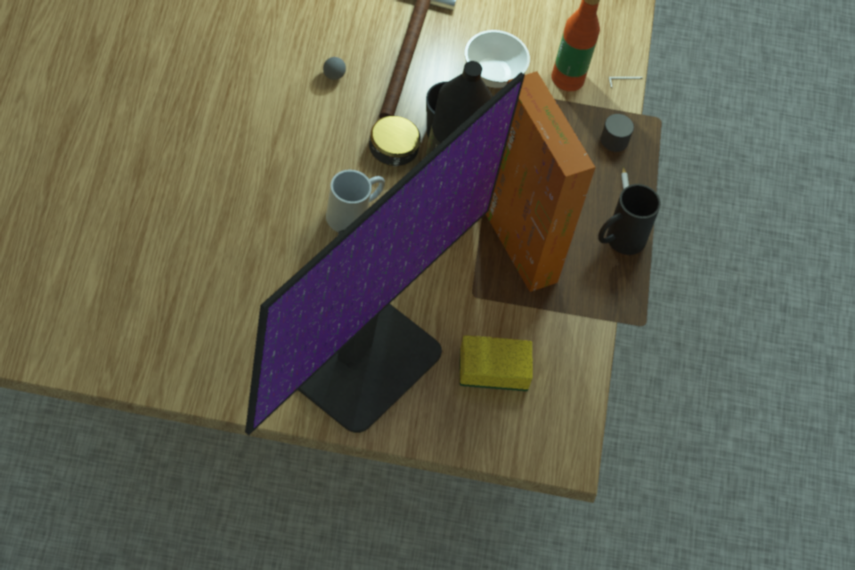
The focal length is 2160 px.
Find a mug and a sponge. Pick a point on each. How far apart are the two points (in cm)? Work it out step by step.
Mug: at (350, 198), depth: about 355.8 cm
Sponge: at (495, 363), depth: about 338.8 cm
Gap in the image plane: about 35.4 cm
Depth gap = 355.8 - 338.8 = 17.0 cm
Total distance = sqrt(gap in the image plane^2 + depth gap^2) = sqrt(35.4^2 + 17.0^2) = 39.3 cm
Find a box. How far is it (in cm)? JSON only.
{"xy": [540, 186], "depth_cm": 335.0}
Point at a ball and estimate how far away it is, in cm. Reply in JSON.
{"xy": [334, 68], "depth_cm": 367.4}
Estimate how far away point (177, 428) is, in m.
3.980
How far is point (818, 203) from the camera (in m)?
4.459
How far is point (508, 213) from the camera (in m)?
3.501
